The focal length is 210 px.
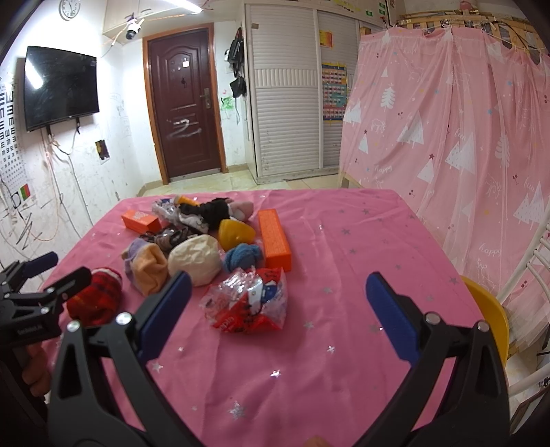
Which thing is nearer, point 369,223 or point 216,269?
point 216,269

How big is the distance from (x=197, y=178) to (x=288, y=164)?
1229mm

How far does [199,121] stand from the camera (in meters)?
2.37

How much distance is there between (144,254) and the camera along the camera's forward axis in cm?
17.6

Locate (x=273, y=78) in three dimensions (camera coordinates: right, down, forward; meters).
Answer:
(-0.055, -1.363, 1.771)

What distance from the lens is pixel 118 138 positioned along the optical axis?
5.682 ft

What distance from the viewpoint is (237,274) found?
0.17 m

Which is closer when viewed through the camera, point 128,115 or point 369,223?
point 369,223

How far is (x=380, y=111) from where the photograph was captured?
126.8 centimetres

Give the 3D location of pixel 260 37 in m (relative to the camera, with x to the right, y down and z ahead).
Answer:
(-0.187, -1.739, 1.497)

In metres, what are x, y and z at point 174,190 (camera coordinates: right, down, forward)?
(-1.293, -0.324, 2.364)

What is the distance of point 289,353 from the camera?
0.439ft

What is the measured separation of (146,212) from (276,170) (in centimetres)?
204.1

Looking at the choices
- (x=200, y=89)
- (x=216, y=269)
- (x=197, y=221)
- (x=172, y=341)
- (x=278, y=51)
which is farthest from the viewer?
(x=200, y=89)

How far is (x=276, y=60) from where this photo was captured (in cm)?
166.9

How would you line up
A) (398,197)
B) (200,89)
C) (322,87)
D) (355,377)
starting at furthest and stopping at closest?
(200,89)
(322,87)
(398,197)
(355,377)

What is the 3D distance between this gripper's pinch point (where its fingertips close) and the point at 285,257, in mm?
73

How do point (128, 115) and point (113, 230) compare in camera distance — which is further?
point (128, 115)

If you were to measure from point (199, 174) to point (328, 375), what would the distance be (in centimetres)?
287.4

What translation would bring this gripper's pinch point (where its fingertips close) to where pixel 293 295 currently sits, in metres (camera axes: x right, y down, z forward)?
(0.011, 0.036, 0.056)

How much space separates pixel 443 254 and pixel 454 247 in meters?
0.92

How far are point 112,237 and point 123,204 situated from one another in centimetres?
13.5

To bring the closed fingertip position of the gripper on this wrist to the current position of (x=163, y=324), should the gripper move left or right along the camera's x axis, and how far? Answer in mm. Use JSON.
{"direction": "left", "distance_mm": 50}

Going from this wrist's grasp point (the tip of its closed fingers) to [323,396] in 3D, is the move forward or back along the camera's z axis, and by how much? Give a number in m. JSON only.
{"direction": "back", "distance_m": 0.029}

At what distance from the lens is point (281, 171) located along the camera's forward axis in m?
2.33

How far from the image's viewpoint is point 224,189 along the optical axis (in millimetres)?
2270

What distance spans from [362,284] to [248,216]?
164 mm
